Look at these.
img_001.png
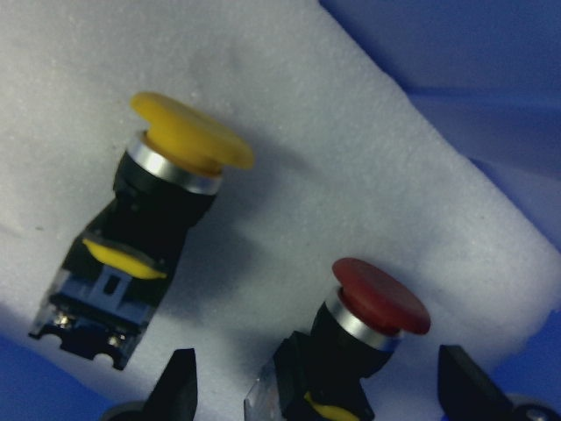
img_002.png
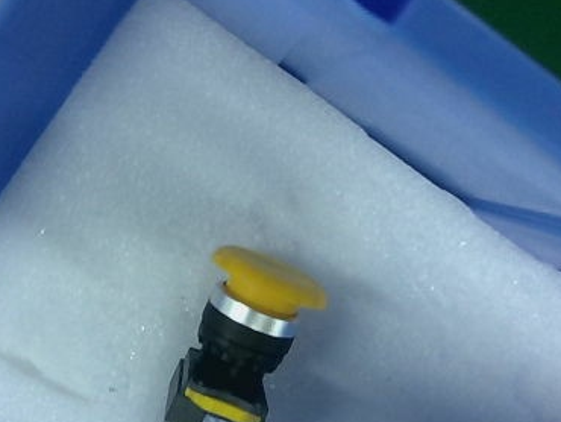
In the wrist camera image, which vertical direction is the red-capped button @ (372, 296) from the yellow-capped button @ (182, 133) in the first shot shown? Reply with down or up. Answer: Down
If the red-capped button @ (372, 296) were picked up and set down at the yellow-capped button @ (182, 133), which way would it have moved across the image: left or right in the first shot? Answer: Left
